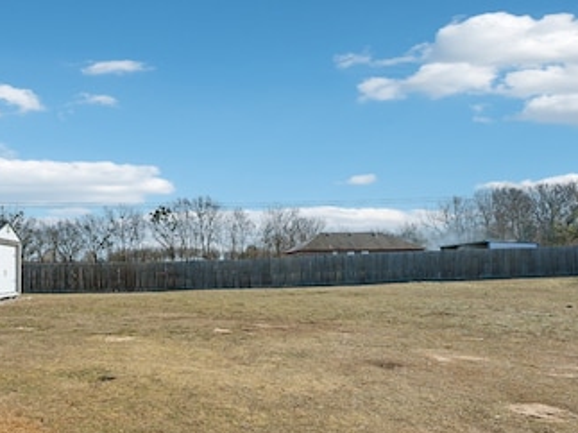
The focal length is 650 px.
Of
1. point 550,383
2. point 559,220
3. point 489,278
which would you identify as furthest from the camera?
point 559,220

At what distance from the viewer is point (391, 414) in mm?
7064

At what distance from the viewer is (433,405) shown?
760cm

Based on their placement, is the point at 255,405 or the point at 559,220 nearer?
the point at 255,405

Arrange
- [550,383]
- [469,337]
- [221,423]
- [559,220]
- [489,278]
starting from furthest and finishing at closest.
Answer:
1. [559,220]
2. [489,278]
3. [469,337]
4. [550,383]
5. [221,423]

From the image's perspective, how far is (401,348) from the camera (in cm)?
1211

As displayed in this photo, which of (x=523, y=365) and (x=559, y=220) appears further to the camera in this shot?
(x=559, y=220)

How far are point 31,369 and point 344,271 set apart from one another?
89.5 ft

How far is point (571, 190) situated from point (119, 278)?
4361cm

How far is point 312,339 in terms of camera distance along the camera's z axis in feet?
42.8

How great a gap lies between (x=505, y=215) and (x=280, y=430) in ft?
207

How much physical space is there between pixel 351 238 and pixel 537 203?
17422mm

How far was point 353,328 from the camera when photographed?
49.2 feet

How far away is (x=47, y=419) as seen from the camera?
6.17m

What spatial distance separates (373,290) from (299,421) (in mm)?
21114

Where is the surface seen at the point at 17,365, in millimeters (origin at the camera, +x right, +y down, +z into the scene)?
(-4023, 2218, 9015)

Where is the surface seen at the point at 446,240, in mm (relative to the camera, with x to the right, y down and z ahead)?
(15933, 2652, 69661)

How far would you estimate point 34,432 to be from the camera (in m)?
5.75

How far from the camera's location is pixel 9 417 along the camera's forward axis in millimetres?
6186

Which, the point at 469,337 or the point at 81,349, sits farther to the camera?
the point at 469,337

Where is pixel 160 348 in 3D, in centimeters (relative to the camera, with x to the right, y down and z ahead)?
(-232, 238, 1132)

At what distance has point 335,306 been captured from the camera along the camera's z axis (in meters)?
20.1

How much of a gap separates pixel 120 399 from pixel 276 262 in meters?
27.8
